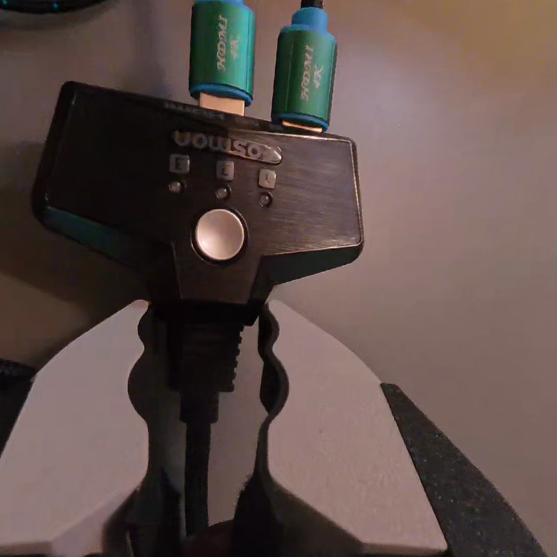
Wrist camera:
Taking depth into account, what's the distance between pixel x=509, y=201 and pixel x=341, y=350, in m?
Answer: Somewhere around 0.171 m.
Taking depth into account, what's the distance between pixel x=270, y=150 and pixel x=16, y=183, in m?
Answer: Somewhere around 0.080 m.
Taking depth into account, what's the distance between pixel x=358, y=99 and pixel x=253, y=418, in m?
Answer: Somewhere around 0.141 m.
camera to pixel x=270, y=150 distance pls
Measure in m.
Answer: 0.134 m, roughly.
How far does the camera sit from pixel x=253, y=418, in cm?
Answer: Maybe 15.5 cm.
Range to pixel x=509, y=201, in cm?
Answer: It's 23.8 cm away.
